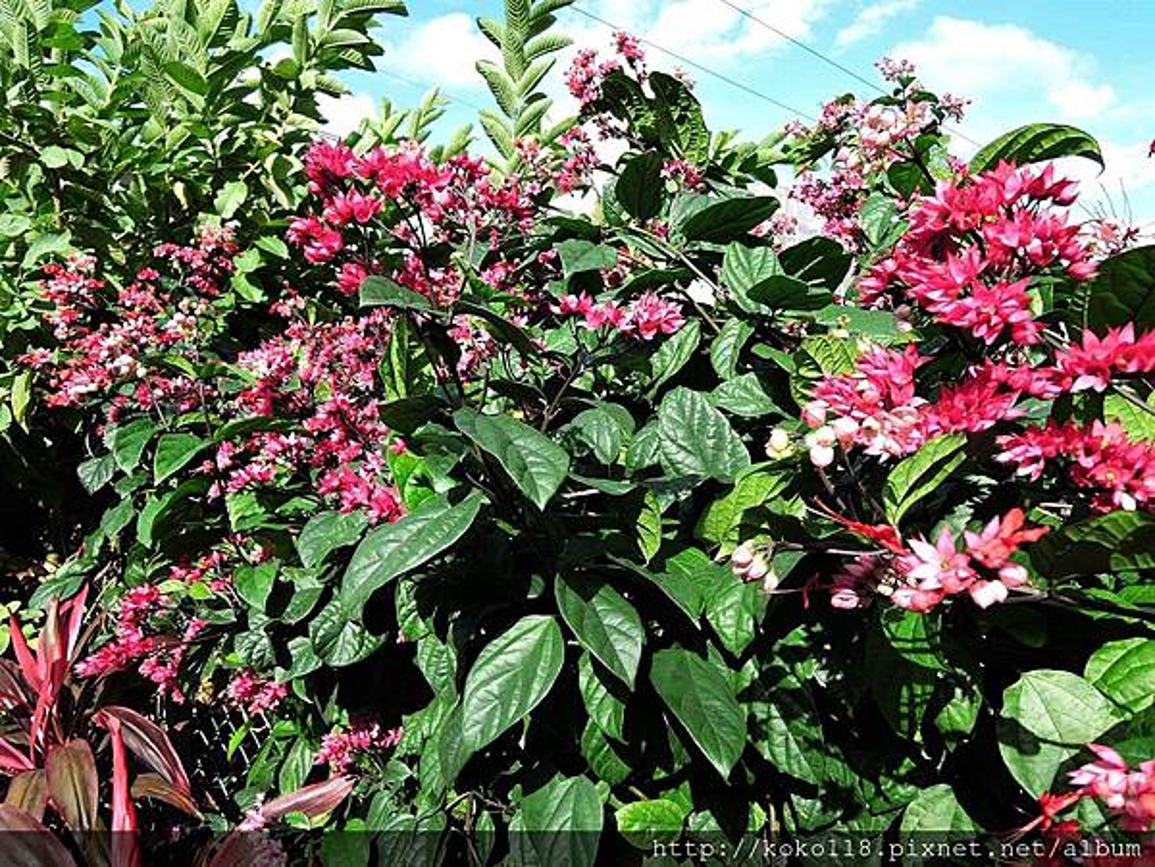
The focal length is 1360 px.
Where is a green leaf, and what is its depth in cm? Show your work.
Position in the image: (405, 546)
Edge pixels: (341, 590), (480, 494)
Apparent size = √((480 - 341)² + (590 - 494)²) = 169 px
Real size ≈ 14.0 cm
Depth = focal length × real size / apparent size = 1360 × 14.0 / 169 = 112.7 cm
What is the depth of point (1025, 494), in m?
1.124
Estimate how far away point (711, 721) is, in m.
1.138
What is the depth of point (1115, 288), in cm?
102.1
